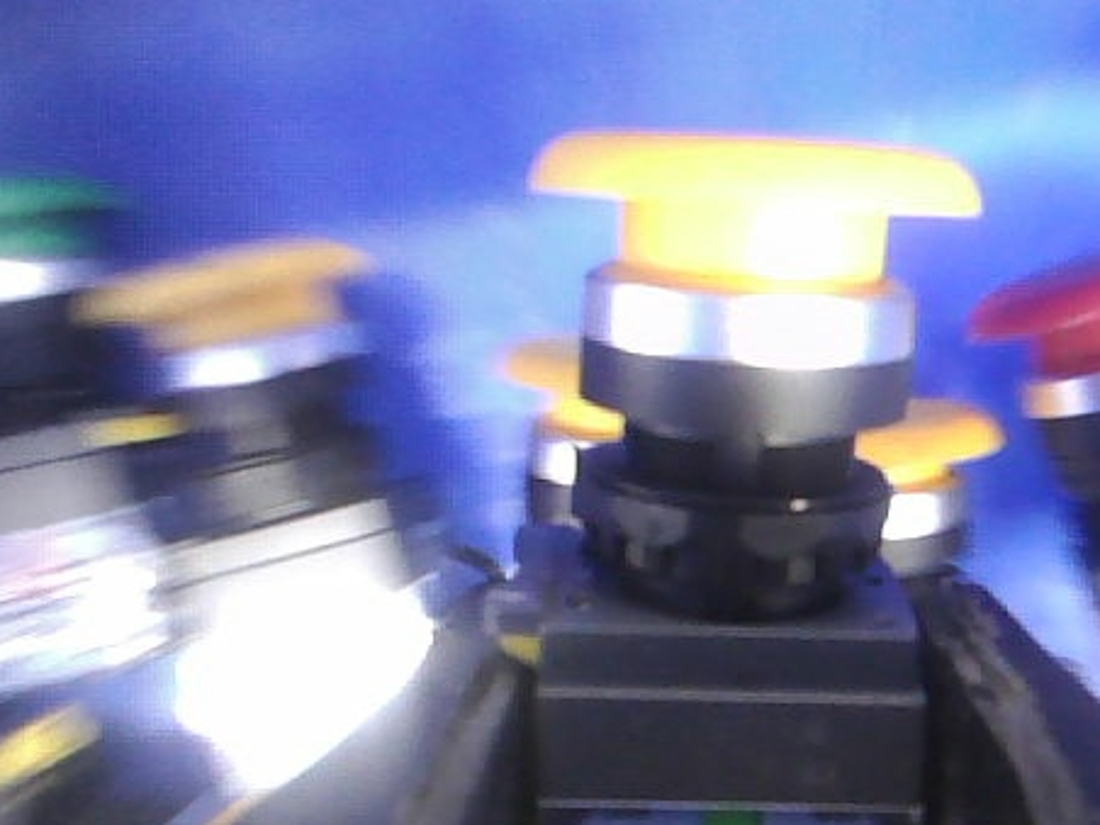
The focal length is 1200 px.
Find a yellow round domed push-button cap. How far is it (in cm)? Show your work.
Location: (726, 208)
Opposite edges: (752, 289), (757, 138)
Size in pixels = sqrt((757 - 752)^2 + (289 - 138)^2) = 151 px
True size: about 1.3 cm
Depth = focal length * true size / size in pixels = 1200 * 1.3 / 151 = 10.3 cm
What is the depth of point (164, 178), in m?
0.225
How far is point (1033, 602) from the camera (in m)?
0.213
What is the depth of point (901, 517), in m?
0.189
